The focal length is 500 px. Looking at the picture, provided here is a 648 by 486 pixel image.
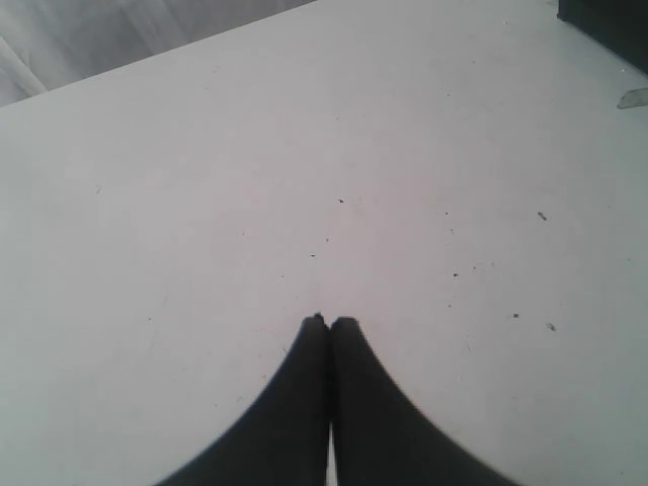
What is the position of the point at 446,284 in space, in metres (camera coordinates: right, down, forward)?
(0.075, 0.038, 0.301)

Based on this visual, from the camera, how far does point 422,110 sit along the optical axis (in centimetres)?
44.1

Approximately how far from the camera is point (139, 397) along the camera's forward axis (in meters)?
0.302

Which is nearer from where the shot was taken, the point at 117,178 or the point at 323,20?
the point at 117,178

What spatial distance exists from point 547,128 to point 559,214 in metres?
0.094

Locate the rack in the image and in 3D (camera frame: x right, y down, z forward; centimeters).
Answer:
(608,20), at (24.0, -16.8, 42.3)

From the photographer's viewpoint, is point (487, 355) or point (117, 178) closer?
point (487, 355)

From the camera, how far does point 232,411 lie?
10.87 inches

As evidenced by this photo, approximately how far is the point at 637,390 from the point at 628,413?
1.3cm

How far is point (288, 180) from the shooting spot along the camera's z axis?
419 millimetres

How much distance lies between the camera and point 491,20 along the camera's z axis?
0.515 meters

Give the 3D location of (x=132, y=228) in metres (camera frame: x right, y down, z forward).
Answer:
(-0.164, 0.007, 0.432)

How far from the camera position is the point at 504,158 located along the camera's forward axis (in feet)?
1.212

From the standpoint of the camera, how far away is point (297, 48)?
0.586 metres

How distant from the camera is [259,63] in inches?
23.04

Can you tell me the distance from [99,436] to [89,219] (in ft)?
0.747

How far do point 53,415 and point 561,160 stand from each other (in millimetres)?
374

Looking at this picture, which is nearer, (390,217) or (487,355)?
(487,355)
